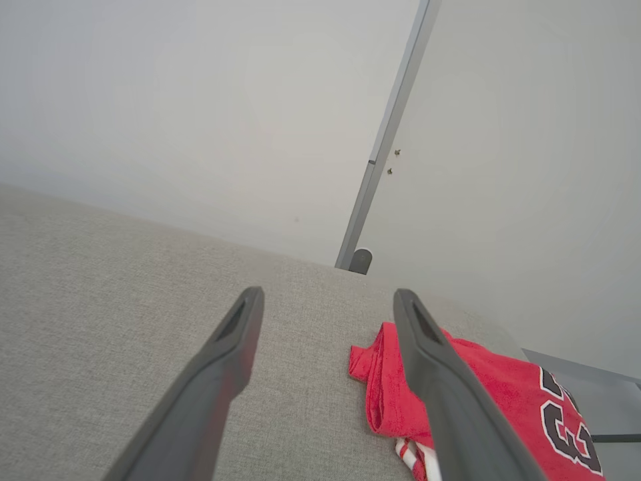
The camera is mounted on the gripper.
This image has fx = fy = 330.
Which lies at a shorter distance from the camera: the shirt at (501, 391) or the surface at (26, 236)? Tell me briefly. Should be the shirt at (501, 391).
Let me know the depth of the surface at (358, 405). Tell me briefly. 27.7cm, roughly.
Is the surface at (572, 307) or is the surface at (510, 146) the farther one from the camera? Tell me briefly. The farther one is the surface at (572, 307).
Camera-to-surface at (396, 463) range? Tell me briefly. Around 24.6cm.
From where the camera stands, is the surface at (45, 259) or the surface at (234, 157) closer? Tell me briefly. The surface at (45, 259) sits closer.
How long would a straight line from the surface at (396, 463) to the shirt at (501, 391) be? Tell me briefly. Around 10.9cm.
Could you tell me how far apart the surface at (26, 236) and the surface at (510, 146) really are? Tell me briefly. My estimate is 74.5cm.
